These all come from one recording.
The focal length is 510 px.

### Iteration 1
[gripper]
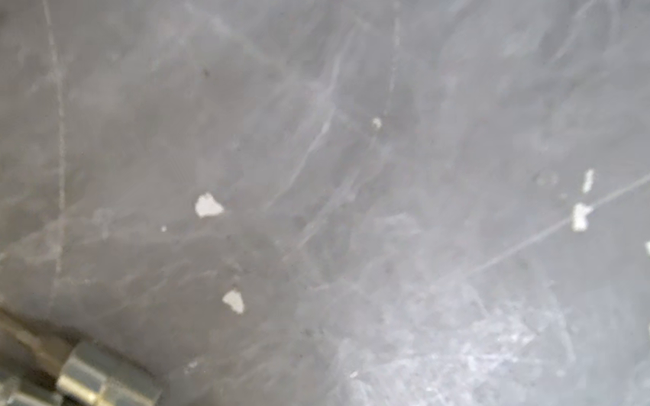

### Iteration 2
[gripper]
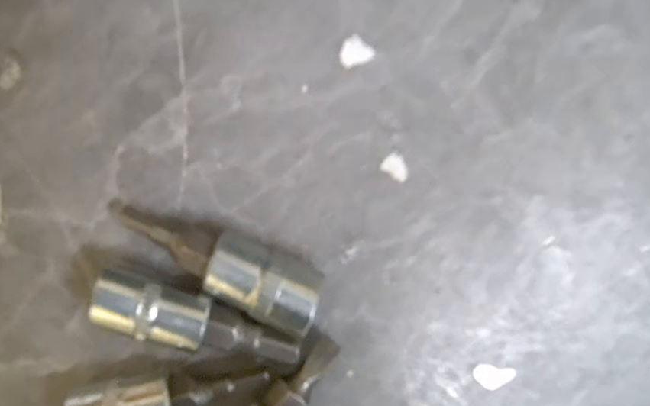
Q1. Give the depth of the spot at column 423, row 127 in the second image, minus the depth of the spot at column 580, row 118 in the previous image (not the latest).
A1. -0.9 in

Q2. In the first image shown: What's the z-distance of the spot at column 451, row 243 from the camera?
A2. 4.1 in

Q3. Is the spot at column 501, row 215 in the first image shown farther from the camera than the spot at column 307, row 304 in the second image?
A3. Yes

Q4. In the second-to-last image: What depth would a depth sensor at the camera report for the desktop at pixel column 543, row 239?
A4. 4.3 in

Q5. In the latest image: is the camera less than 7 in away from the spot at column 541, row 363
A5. Yes

